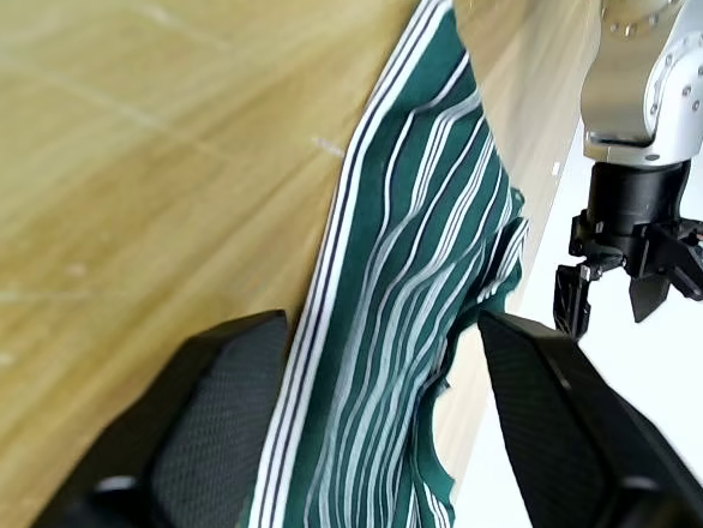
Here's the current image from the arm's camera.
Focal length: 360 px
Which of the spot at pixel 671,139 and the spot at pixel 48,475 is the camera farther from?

the spot at pixel 671,139

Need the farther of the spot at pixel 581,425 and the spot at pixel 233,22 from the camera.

the spot at pixel 233,22

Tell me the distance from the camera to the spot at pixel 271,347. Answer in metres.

0.088 m

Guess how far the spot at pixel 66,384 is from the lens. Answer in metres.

0.074 m

